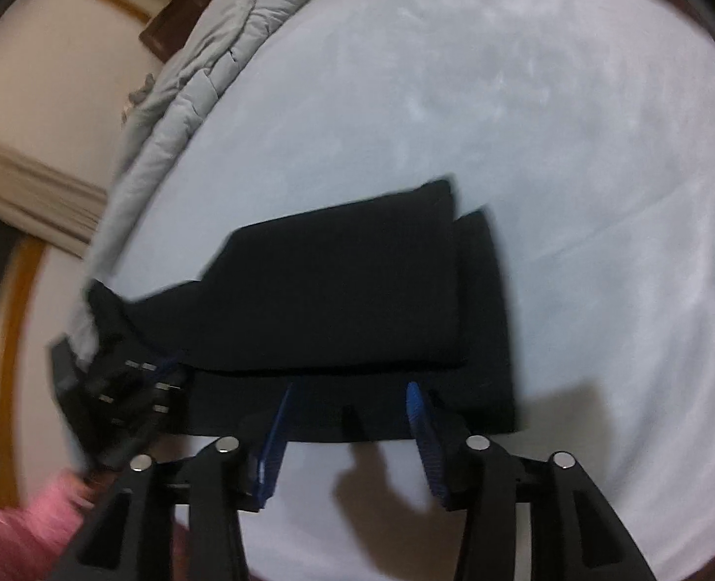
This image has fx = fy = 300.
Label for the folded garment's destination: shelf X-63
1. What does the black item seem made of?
Fabric
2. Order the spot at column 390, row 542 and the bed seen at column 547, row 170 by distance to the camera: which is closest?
the spot at column 390, row 542
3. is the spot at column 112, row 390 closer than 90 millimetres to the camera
no
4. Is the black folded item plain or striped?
Plain
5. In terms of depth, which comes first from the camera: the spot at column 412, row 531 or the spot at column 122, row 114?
the spot at column 412, row 531
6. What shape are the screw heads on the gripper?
The screw heads are round.
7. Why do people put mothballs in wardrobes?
To keep moths off clothes
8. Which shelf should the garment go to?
The garment should go to shelf X-63.
